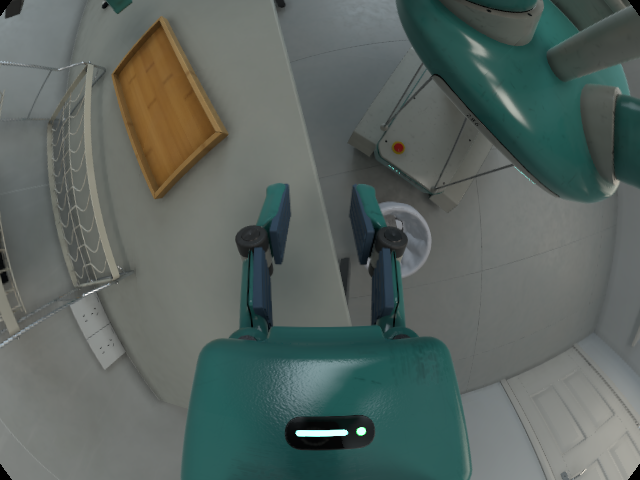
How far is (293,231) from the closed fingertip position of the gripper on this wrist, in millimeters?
134

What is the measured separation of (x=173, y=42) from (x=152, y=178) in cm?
20.6

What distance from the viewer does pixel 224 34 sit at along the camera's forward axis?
0.210 m

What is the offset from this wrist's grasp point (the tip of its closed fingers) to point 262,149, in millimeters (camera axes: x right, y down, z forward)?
(-65, -86, 111)

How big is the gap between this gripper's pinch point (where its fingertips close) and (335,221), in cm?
93.6

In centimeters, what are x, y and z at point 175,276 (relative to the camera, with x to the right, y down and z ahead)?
(-22.2, 5.6, 31.2)

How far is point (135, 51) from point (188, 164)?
278mm

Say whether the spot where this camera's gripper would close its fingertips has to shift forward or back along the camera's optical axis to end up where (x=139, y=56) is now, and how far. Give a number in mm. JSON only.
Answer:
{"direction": "forward", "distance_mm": 88}

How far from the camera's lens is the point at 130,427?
321 mm

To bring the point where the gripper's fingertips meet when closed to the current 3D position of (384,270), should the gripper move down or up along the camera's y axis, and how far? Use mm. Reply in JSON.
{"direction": "down", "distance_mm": 27}

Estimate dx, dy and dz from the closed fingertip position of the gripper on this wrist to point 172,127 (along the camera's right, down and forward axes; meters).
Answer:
(-0.199, -0.136, 0.113)

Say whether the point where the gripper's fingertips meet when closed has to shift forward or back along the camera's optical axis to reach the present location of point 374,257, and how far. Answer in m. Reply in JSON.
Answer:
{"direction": "back", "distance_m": 0.026}

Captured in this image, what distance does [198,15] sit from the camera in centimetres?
20.2

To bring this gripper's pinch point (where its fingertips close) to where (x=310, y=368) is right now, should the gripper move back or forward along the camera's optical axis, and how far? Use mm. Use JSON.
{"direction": "back", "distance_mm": 86}

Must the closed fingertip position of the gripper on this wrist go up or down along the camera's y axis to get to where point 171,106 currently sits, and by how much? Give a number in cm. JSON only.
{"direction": "up", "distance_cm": 16.8}

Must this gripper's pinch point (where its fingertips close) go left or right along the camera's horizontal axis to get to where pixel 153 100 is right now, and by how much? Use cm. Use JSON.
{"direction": "left", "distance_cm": 24.5}

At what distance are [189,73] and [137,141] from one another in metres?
0.132

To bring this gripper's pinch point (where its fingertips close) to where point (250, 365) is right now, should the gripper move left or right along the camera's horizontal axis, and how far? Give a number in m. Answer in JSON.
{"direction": "left", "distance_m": 0.017}

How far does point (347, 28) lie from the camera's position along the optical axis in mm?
808

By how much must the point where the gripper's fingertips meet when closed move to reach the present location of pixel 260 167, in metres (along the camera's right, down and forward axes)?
(-0.068, -0.067, 0.116)
